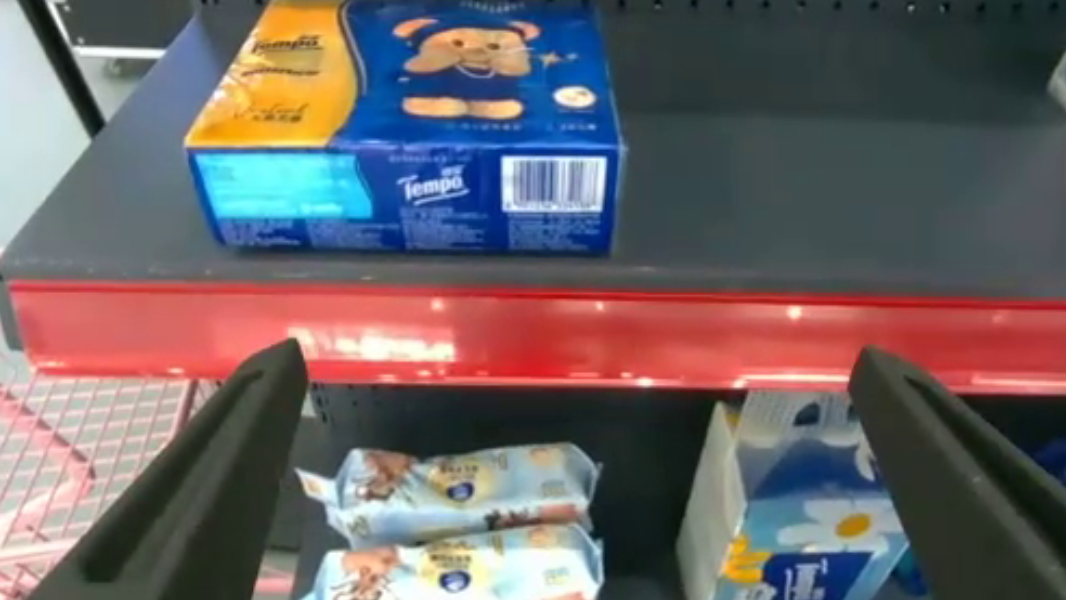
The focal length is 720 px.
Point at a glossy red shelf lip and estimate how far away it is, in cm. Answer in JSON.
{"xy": [384, 334], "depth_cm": 28.8}
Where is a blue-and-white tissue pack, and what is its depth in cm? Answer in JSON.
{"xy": [397, 499], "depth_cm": 59.4}
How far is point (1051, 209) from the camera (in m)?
0.332
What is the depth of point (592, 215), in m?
0.276
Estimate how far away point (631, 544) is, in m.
0.687
